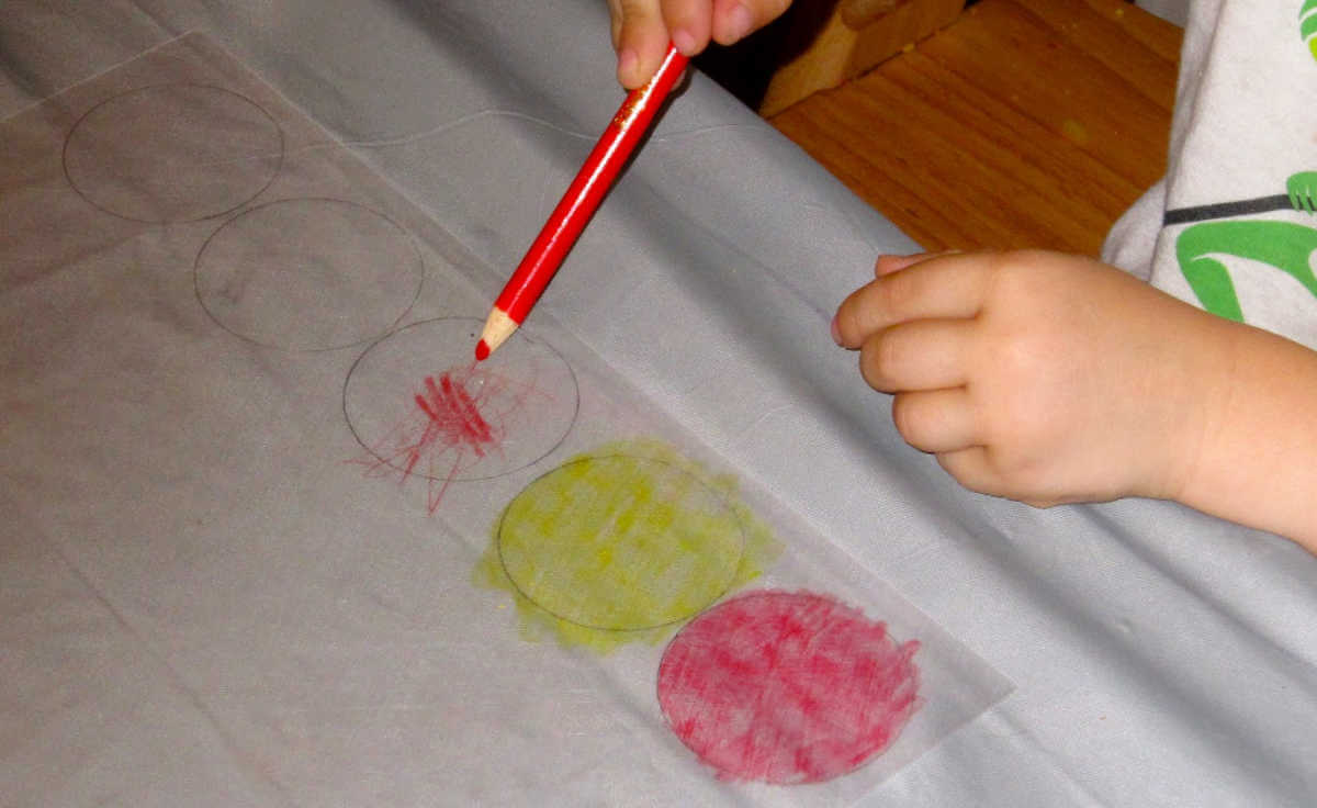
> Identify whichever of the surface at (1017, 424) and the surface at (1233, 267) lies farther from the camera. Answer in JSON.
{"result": "surface at (1233, 267)"}
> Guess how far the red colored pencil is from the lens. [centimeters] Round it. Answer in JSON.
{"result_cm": 45}
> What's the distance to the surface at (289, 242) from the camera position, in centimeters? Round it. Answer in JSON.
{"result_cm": 46}
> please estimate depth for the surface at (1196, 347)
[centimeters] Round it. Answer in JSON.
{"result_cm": 45}
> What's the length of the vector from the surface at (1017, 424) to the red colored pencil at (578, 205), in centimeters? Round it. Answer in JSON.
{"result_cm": 11}
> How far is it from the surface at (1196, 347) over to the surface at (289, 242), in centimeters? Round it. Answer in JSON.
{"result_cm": 21}
